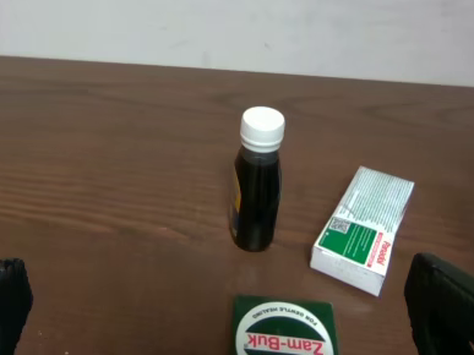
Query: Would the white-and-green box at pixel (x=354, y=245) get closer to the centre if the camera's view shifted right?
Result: Yes
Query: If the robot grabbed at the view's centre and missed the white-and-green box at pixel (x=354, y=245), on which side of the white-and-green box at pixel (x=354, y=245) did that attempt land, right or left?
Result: Left
